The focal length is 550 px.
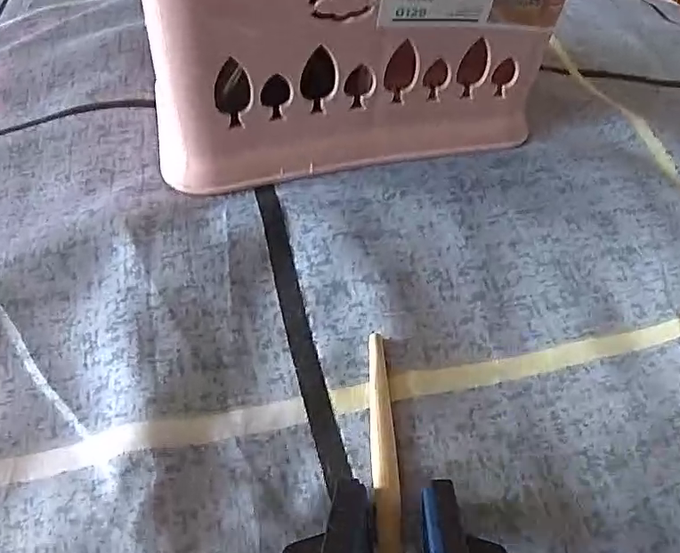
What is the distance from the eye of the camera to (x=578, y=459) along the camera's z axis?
12.9 cm

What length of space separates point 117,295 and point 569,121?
19.5cm

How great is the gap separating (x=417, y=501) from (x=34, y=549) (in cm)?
9.7

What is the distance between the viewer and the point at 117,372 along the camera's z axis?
5.43 inches

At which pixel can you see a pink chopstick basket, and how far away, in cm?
[354,44], 16.3 cm

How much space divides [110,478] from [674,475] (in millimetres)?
152

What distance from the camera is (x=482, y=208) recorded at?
0.604 ft

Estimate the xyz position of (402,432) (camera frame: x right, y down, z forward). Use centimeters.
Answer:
(1.5, 3.9, 13.2)

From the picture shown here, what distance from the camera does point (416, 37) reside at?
0.17 metres

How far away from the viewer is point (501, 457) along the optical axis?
12.9 centimetres

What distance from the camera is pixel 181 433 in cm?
12.9

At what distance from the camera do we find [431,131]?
19.7cm

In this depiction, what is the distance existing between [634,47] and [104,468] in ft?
1.16

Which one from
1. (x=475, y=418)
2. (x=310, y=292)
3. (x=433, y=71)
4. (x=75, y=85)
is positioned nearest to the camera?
(x=475, y=418)

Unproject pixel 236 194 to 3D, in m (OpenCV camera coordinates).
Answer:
(-0.035, -0.028, 0.182)

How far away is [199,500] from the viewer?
0.12 metres

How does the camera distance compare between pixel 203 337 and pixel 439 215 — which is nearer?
pixel 203 337

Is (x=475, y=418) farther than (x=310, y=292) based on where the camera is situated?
No
